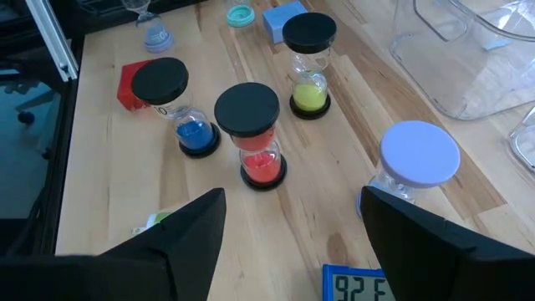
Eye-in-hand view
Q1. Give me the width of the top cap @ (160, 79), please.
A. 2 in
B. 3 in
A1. A

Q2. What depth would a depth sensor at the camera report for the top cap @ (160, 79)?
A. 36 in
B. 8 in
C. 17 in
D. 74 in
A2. B

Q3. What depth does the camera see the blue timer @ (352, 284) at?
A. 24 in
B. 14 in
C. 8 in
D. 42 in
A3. C

